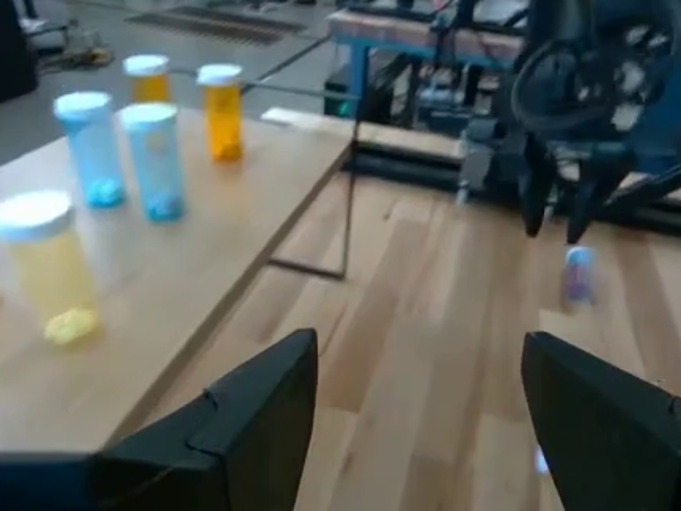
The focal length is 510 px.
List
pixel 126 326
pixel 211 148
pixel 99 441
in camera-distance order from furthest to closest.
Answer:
pixel 211 148 > pixel 126 326 > pixel 99 441

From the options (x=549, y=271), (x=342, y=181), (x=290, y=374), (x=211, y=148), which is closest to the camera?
(x=290, y=374)

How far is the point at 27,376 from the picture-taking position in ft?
0.692

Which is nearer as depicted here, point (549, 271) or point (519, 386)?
point (519, 386)

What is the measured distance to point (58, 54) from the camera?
141.12 inches

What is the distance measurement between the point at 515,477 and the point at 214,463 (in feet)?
1.097

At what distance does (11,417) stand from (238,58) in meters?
3.838

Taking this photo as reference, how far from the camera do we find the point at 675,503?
58 millimetres

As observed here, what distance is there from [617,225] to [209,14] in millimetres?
4790

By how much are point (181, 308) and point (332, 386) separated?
0.599 feet

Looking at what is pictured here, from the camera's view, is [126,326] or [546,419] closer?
[546,419]

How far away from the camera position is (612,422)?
0.232 feet

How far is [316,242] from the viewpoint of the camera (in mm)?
559

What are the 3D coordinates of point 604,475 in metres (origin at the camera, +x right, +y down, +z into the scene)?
(0.040, 0.033, 0.073)

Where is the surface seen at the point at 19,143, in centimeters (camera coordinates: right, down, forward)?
(-152.4, -53.2, 256.2)

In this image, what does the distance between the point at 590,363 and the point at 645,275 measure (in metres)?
0.534

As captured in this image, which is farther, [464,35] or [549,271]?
[464,35]

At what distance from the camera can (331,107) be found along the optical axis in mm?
2171

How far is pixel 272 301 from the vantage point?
0.479 meters

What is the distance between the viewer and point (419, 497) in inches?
12.71

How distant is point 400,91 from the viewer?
8.744 feet

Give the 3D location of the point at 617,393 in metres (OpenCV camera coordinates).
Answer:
(0.042, 0.021, 0.073)

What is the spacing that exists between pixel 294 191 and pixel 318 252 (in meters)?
0.203
